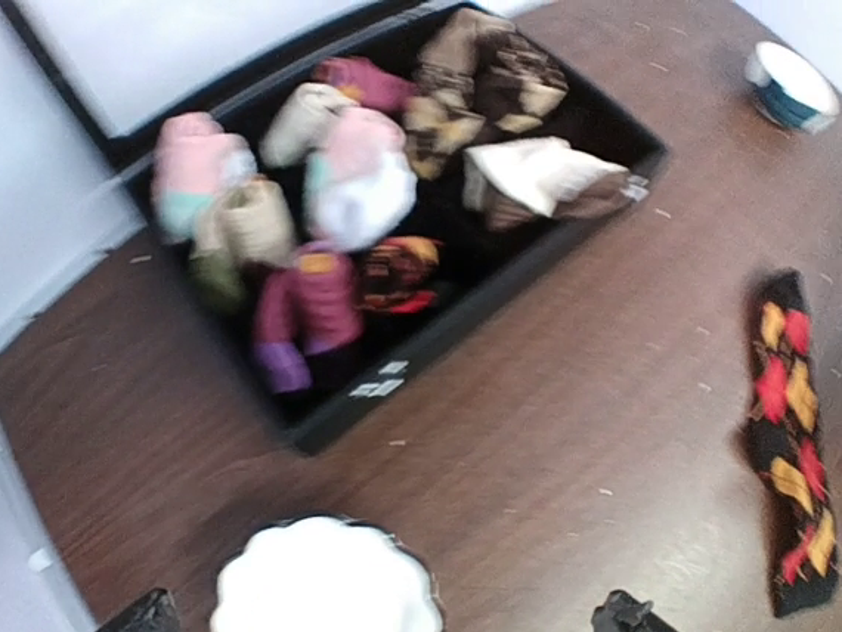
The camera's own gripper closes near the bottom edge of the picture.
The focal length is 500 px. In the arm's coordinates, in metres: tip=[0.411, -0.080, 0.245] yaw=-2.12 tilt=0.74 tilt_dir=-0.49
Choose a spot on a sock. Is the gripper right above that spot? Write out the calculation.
Sock: pixel (785, 449)
Spot straight below the gripper: (406, 562)
Error right in the picture ≈ 0.313 m
Error up in the picture ≈ 0.056 m
Picture right, in the arm's axes = (cos(yaw), sin(yaw)) = (cos(-2.12), sin(-2.12)) = (-0.522, -0.853)
Picture up, in the arm's axes = (-sin(yaw), cos(yaw)) = (0.853, -0.522)
Move = error right * picture right + error up * picture up = 0.313 * (-0.522, -0.853) + 0.056 * (0.853, -0.522) = (-0.116, -0.296) m
Goal = tip + move = (0.411, -0.080) + (-0.116, -0.296) = (0.295, -0.376) m
Distance to move = sqrt((-0.116)^2 + (-0.296)^2) = 0.318 m
Lined up (within 0.02 m)? 0.318 >= 0.02, so no
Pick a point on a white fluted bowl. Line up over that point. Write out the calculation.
White fluted bowl: pixel (328, 619)
Spot straight below the gripper: (406, 562)
Error right in the picture ≈ -0.048 m
Error up in the picture ≈ -0.039 m
Picture right, in the arm's axes = (cos(yaw), sin(yaw)) = (cos(-2.12), sin(-2.12)) = (-0.522, -0.853)
Picture up, in the arm's axes = (-sin(yaw), cos(yaw)) = (0.853, -0.522)
Move = error right * picture right + error up * picture up = -0.048 * (-0.522, -0.853) + (-0.039) * (0.853, -0.522) = (-0.008, 0.061) m
Goal = tip + move = (0.411, -0.080) + (-0.008, 0.061) = (0.403, -0.019) m
Distance to move = sqrt((-0.008)^2 + 0.061^2) = 0.062 m
Lined up already (within 0.02 m)? 0.062 >= 0.02, so no
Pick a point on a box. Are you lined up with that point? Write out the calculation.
Box: pixel (387, 33)
Spot straight below the gripper: (406, 562)
Error right in the picture ≈ -0.007 m
Error up in the picture ≈ 0.407 m
Picture right, in the arm's axes = (cos(yaw), sin(yaw)) = (cos(-2.12), sin(-2.12)) = (-0.522, -0.853)
Picture up, in the arm's axes = (-sin(yaw), cos(yaw)) = (0.853, -0.522)
Move = error right * picture right + error up * picture up = -0.007 * (-0.522, -0.853) + 0.407 * (0.853, -0.522) = (0.351, -0.206) m
Goal = tip + move = (0.411, -0.080) + (0.351, -0.206) = (0.762, -0.286) m
Distance to move = sqrt(0.351^2 + (-0.206)^2) = 0.407 m
Lined up (within 0.02 m)? 0.407 >= 0.02, so no
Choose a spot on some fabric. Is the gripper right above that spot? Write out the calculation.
Fabric: pixel (312, 110)
Spot straight below the gripper: (406, 562)
Error right in the picture ≈ -0.060 m
Error up in the picture ≈ 0.296 m
Picture right, in the arm's axes = (cos(yaw), sin(yaw)) = (cos(-2.12), sin(-2.12)) = (-0.522, -0.853)
Picture up, in the arm's axes = (-sin(yaw), cos(yaw)) = (0.853, -0.522)
Move = error right * picture right + error up * picture up = -0.060 * (-0.522, -0.853) + 0.296 * (0.853, -0.522) = (0.284, -0.103) m
Goal = tip + move = (0.411, -0.080) + (0.284, -0.103) = (0.695, -0.183) m
Distance to move = sqrt(0.284^2 + (-0.103)^2) = 0.302 m
Lined up (within 0.02 m)? 0.302 >= 0.02, so no
